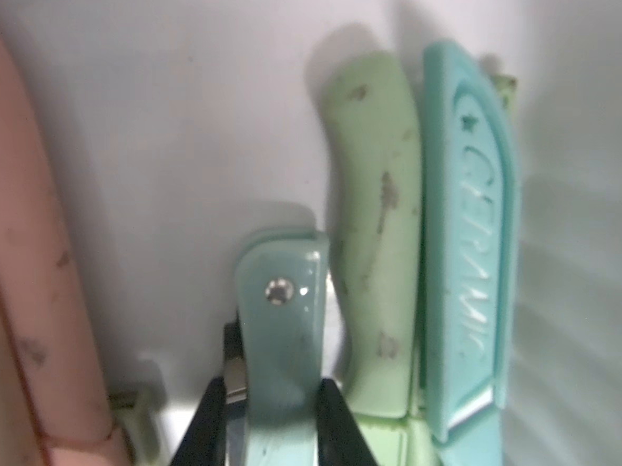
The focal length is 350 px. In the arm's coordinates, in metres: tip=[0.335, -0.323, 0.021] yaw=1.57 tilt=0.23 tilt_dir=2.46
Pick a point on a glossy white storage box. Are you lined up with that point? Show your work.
Glossy white storage box: at (180, 16)
Spot straight below the gripper: (269, 395)
Offset right in the image ≈ -0.017 m
Offset up in the image ≈ 0.087 m
Image right, in the arm's axes = (cos(yaw), sin(yaw)) = (cos(1.57), sin(1.57)) = (0.001, 1.000)
Image up, in the arm's axes = (-sin(yaw), cos(yaw)) = (-1.000, 0.001)
Move = offset right · image right + offset up · image up = -0.017 · (0.001, 1.000) + 0.087 · (-1.000, 0.001) = (-0.087, -0.017) m
Target = tip + move = (0.335, -0.323) + (-0.087, -0.017) = (0.248, -0.340) m
Length of the move = √((-0.087)² + (-0.017)²) = 0.089 m
Lined up (within 0.02 m)? 0.089 ≥ 0.02, so no
